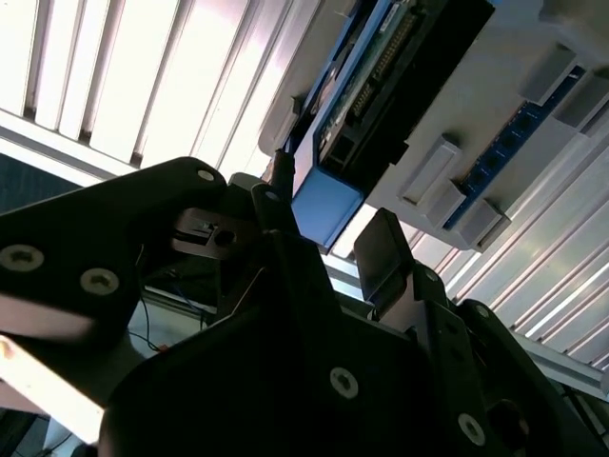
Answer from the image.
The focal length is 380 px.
Input: Pick the farther one: the spot at (547,151) or the spot at (595,236).
Output: The spot at (595,236)
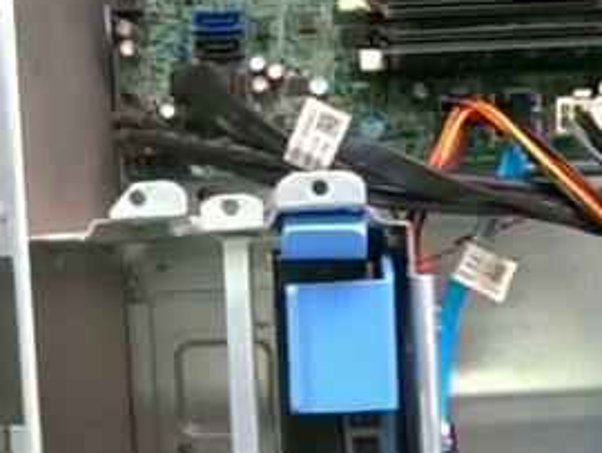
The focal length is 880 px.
Input: Pick the farther one: the spot at (489,440) or the spot at (197,68).
Output: The spot at (489,440)
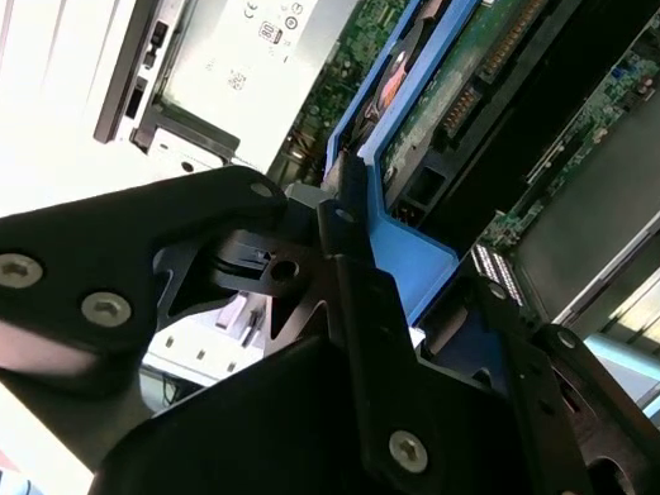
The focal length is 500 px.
Input: Pick the farther one: the spot at (533,141) or the spot at (151,31).
Output: The spot at (151,31)
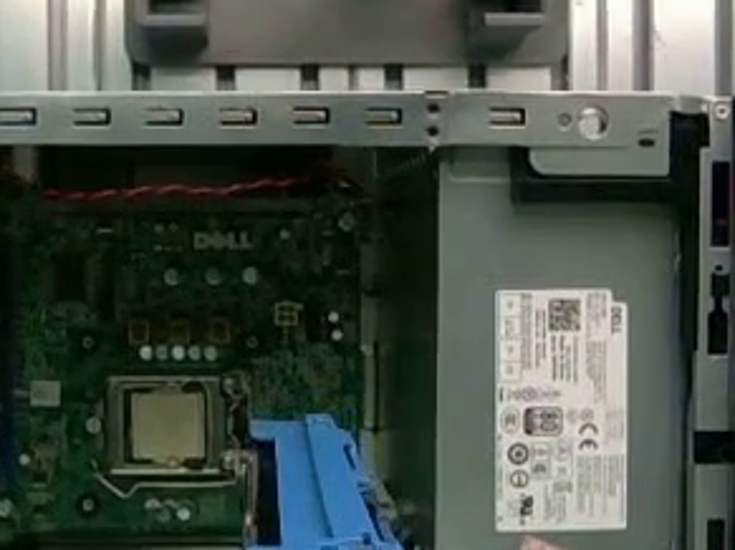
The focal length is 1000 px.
Input: Pick the farther one: the spot at (501,528) or the spot at (112,81).
Output: The spot at (112,81)
